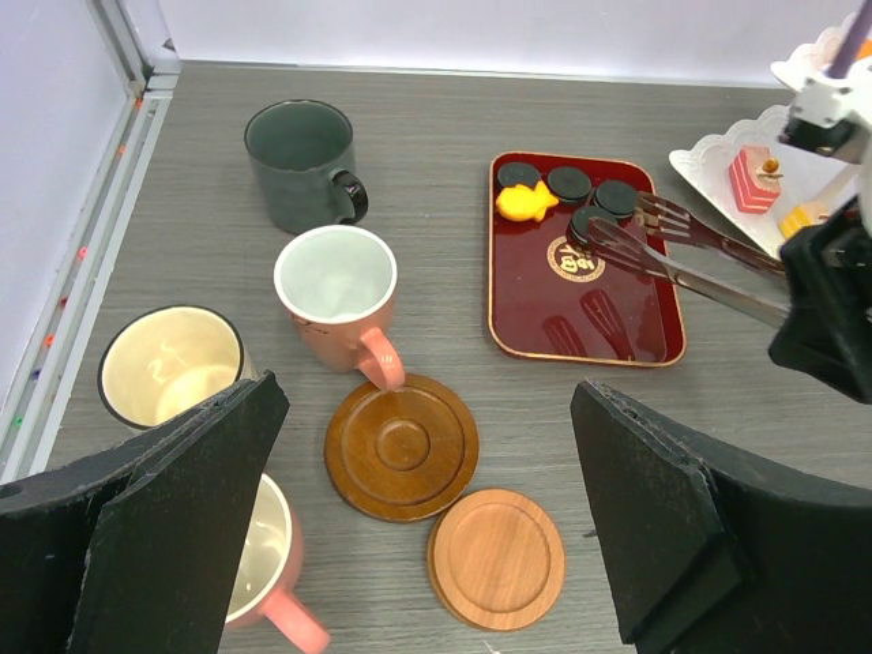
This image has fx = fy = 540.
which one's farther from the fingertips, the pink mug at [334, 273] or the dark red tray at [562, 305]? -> The dark red tray
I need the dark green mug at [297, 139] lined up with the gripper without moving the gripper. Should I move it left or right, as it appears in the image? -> Right
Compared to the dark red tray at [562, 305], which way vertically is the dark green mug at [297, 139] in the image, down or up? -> Up
